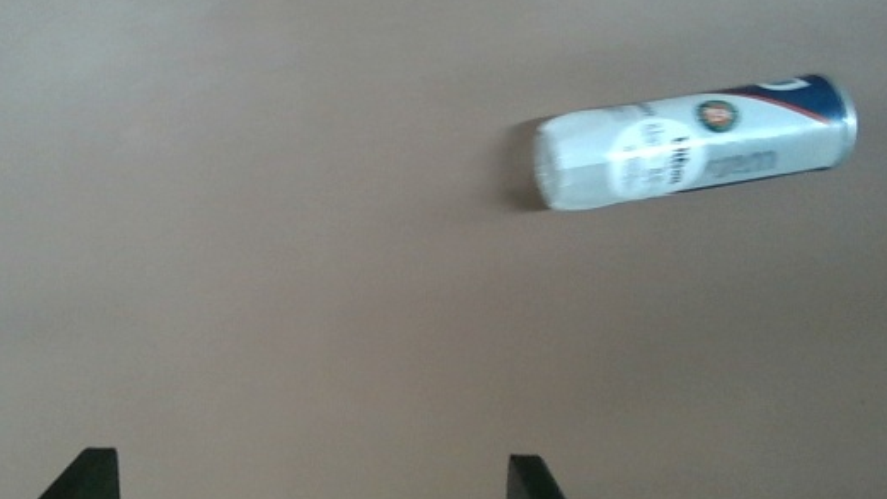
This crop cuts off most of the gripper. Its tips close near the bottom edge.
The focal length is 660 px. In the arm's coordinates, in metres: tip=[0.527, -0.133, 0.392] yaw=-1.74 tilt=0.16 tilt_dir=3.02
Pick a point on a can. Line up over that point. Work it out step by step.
Can: pixel (601, 157)
Where the gripper would land: (339, 199)
Offset right in the picture ≈ 0.191 m
Offset up in the picture ≈ 0.041 m
Picture right, in the arm's axes = (cos(yaw), sin(yaw)) = (cos(-1.74), sin(-1.74)) = (-0.168, -0.986)
Picture up, in the arm's axes = (-sin(yaw), cos(yaw)) = (0.986, -0.168)
Move = offset right × picture right + offset up × picture up = 0.191 × (-0.168, -0.986) + 0.041 × (0.986, -0.168) = (0.008, -0.195) m
New position = tip + move = (0.527, -0.133) + (0.008, -0.195) = (0.535, -0.328) m
Length of the move = √(0.008² + (-0.195)²) = 0.195 m
Already lined up (within 0.02 m)? 0.195 ≥ 0.02, so no
